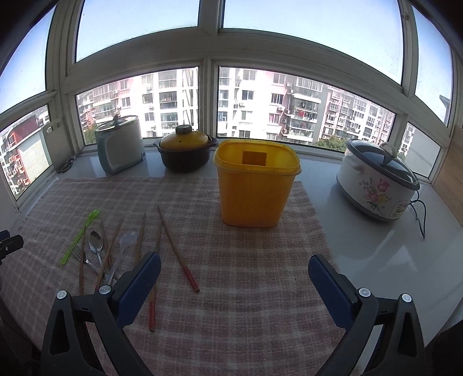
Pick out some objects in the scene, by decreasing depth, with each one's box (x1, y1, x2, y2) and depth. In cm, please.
- black pot yellow lid: [159, 125, 209, 151]; 45.7 cm
- metal spoon: [105, 231, 138, 286]; 30.0 cm
- metal spoon: [89, 231, 103, 268]; 27.7 cm
- wooden chopstick: [134, 212, 146, 267]; 27.6 cm
- wooden chopstick: [157, 205, 200, 292]; 26.5 cm
- yellow plastic container: [213, 139, 301, 227]; 26.3 cm
- wooden chopstick: [148, 220, 163, 331]; 22.4 cm
- plaid tablecloth: [0, 178, 343, 375]; 22.4 cm

